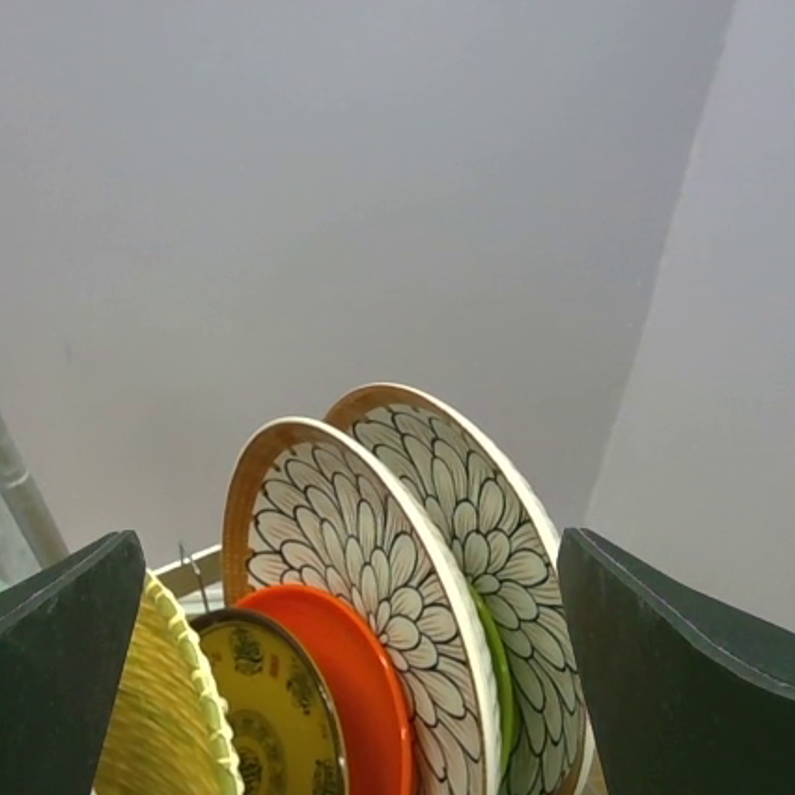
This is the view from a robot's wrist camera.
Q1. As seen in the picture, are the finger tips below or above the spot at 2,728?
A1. above

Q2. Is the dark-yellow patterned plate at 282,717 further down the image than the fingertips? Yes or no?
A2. yes

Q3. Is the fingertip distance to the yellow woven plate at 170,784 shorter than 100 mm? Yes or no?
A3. no

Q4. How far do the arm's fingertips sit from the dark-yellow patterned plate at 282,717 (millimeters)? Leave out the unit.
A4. 201

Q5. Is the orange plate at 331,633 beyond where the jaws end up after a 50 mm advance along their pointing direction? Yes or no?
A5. yes

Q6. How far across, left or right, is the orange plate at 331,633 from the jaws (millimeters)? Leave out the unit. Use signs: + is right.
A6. -14

